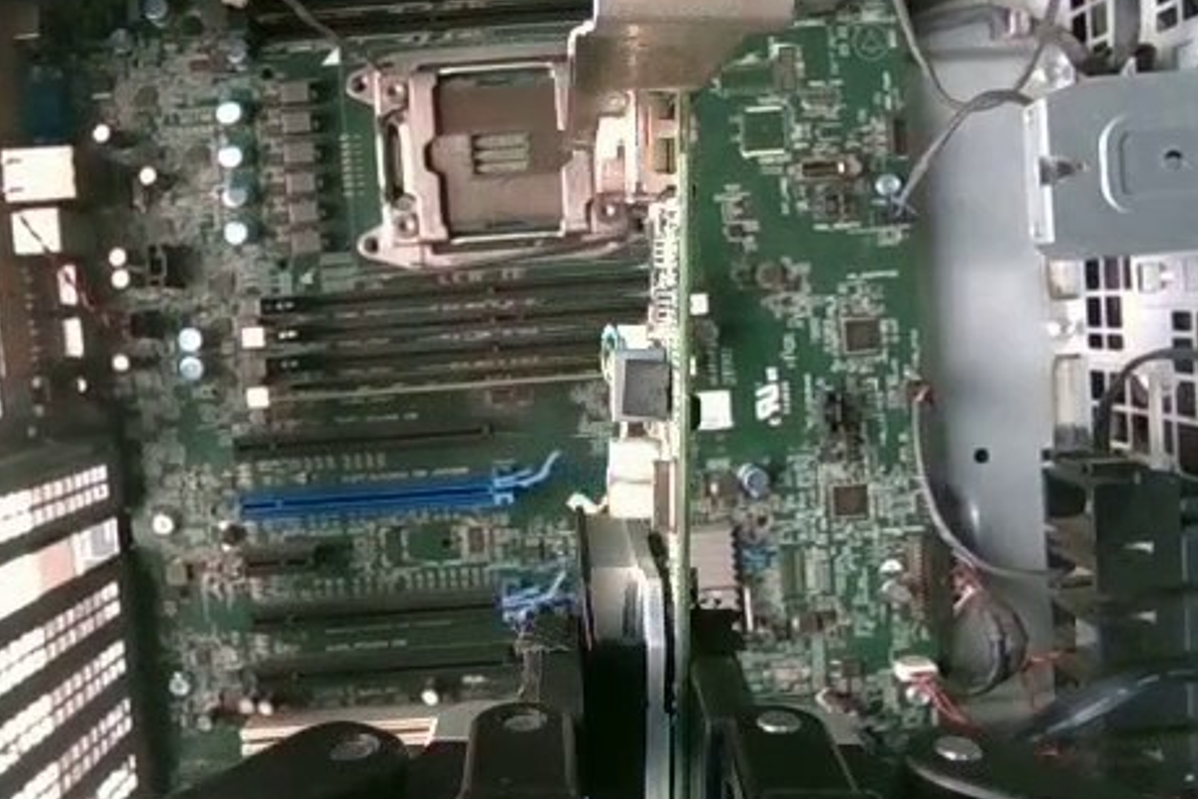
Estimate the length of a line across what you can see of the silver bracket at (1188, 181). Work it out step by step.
Real size ≈ 4.9 cm
Opposite edges: (1184, 71), (1192, 248)
Size in pixels = √((1192 - 1184)² + (248 - 71)²) = 177 px
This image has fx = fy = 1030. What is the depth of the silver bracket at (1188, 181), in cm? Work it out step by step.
Depth = focal length · real size / size in pixels = 1030 · 4.9 / 177 = 28.5 cm
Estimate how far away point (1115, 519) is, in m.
0.290
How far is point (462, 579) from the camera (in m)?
0.364
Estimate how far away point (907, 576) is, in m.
0.366
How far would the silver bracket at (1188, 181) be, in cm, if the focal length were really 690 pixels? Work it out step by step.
Depth = focal length · real size / size in pixels = 690 · 4.9 / 177 = 19.1 cm
